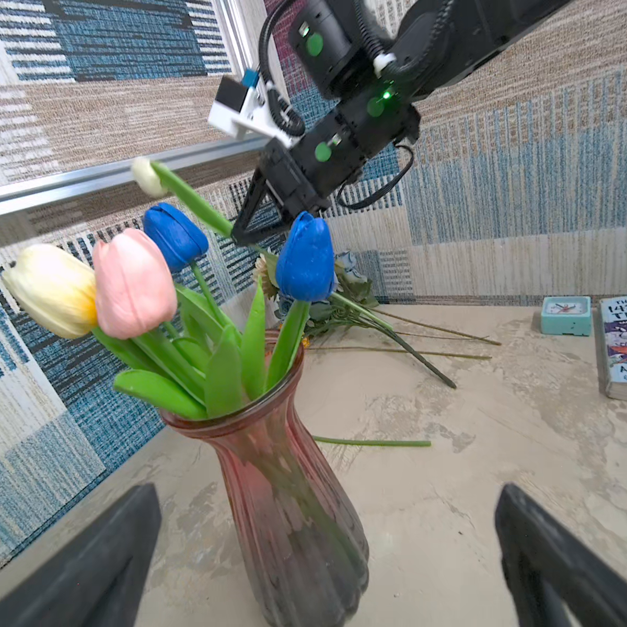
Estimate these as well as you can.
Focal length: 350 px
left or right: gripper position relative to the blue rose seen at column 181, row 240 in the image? right
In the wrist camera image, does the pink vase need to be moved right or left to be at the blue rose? left
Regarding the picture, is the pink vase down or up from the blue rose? down
